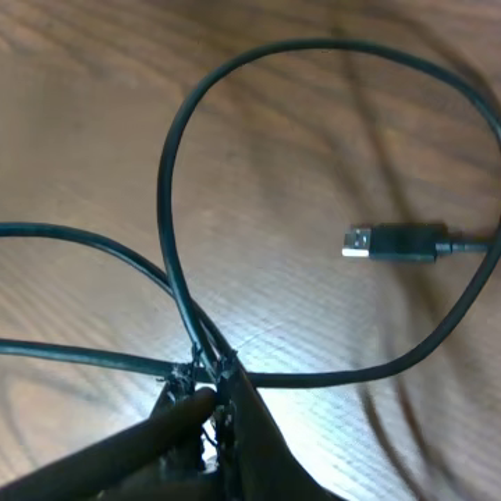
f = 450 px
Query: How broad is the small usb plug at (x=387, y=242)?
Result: approximately 16 millimeters
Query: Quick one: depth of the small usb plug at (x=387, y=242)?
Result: approximately 202 millimeters
